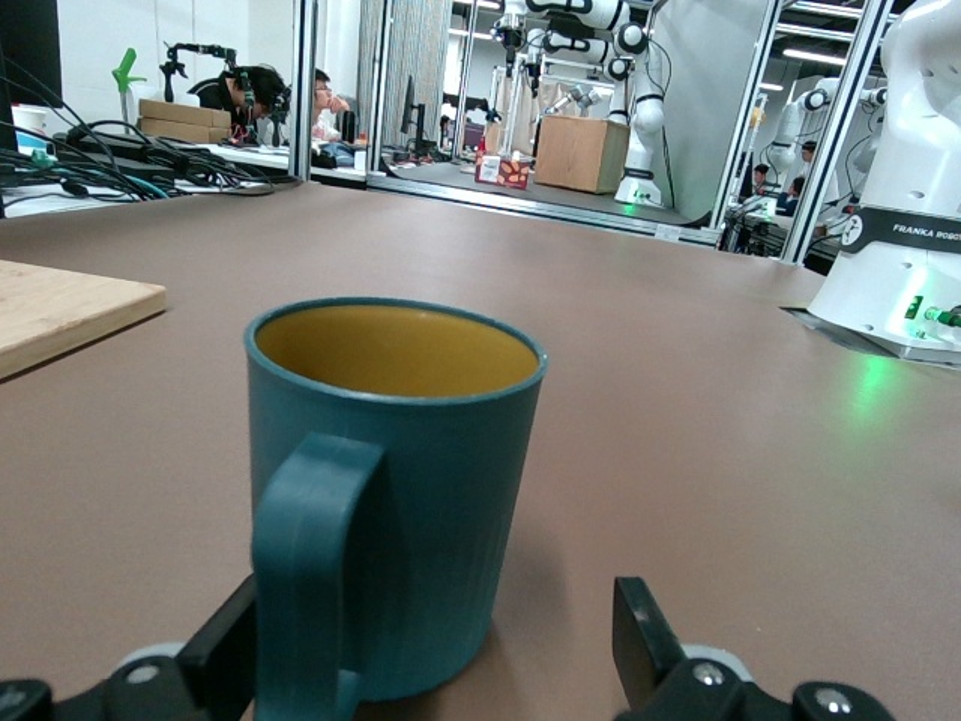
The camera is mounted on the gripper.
### State the distance between the gripper fingertips and the cup at 395,490. Roughly is fine.
0.05 m

### Am I, at my fingertips, closer than 0.08 m to the handle at 310,564?
yes

